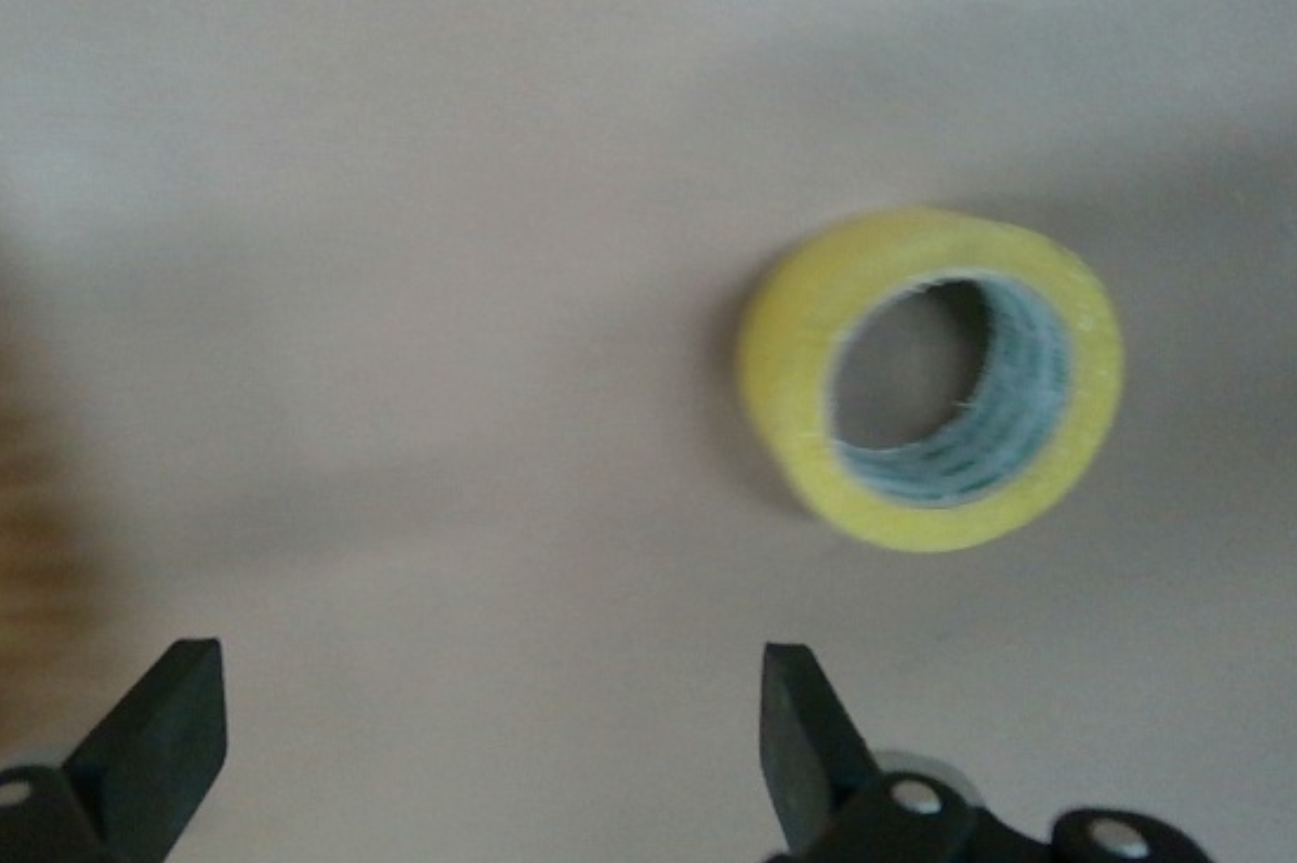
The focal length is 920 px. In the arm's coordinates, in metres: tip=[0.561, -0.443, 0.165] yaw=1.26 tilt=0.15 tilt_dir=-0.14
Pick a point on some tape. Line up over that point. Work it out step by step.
Tape: pixel (953, 489)
Where the gripper would land: (509, 411)
Gap right in the picture ≈ 0.150 m
Gap up in the picture ≈ -0.019 m
Picture right, in the arm's axes = (cos(yaw), sin(yaw)) = (cos(1.26), sin(1.26)) = (0.306, 0.952)
Picture up, in the arm's axes = (-sin(yaw), cos(yaw)) = (-0.952, 0.306)
Move = gap right × picture right + gap up × picture up = 0.150 × (0.306, 0.952) + (-0.019) × (-0.952, 0.306) = (0.064, 0.137) m
Goal = tip + move = (0.561, -0.443) + (0.064, 0.137) = (0.625, -0.306) m
Length of the move = √(0.064² + 0.137²) = 0.151 m
Lined up already (within 0.02 m)? 0.151 ≥ 0.02, so no
